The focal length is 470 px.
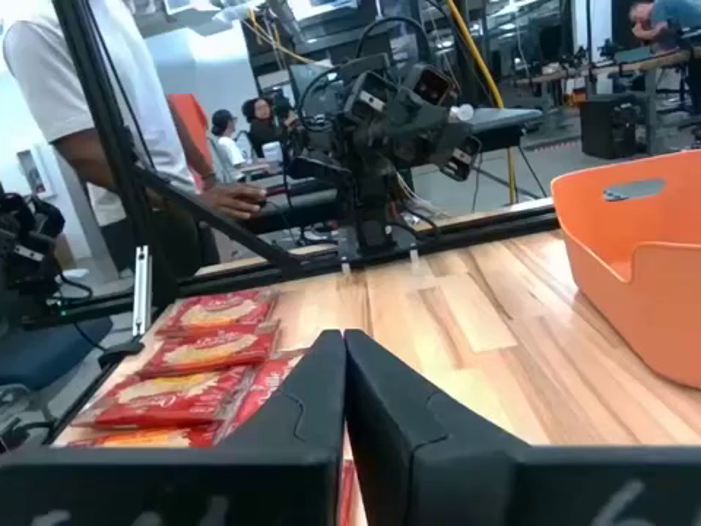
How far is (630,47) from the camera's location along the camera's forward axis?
181.77 inches

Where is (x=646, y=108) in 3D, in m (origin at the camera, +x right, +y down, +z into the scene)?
(2.669, -1.400, 4.576)

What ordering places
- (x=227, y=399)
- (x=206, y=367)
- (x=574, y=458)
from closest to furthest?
(x=574, y=458)
(x=227, y=399)
(x=206, y=367)

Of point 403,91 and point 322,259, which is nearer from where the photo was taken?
point 403,91

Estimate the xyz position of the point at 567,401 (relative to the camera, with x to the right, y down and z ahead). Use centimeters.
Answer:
(16.1, 10.4, 37.0)

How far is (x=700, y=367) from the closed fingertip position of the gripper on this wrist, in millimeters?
339

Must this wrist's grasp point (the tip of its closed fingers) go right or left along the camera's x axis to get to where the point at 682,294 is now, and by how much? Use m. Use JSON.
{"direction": "right", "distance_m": 0.215}

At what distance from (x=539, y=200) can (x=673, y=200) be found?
0.330m

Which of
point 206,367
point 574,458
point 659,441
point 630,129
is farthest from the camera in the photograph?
point 630,129

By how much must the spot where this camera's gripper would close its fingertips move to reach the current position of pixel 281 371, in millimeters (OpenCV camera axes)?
(-70, 91, 366)

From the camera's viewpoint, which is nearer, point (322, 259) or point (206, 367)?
point (206, 367)

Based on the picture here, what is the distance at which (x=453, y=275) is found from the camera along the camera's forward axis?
2.130 ft

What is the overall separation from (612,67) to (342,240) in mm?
4996

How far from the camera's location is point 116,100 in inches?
26.68

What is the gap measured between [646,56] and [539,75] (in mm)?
871

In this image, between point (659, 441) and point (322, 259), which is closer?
point (659, 441)

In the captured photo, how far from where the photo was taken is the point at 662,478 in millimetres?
38

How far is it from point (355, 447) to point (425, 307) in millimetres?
491

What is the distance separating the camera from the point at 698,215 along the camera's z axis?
542mm

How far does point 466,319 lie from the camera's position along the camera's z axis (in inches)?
20.76

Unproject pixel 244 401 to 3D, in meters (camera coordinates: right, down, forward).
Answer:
(-0.101, 0.131, 0.437)

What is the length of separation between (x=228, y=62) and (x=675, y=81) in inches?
158.74

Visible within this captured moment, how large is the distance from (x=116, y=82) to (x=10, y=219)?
271 mm

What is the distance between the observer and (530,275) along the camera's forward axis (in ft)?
1.972

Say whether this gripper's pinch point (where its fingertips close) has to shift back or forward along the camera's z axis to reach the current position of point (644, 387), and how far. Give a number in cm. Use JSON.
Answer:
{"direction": "forward", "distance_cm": 26.1}

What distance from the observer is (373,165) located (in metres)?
0.706

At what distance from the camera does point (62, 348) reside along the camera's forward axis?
4.984 feet
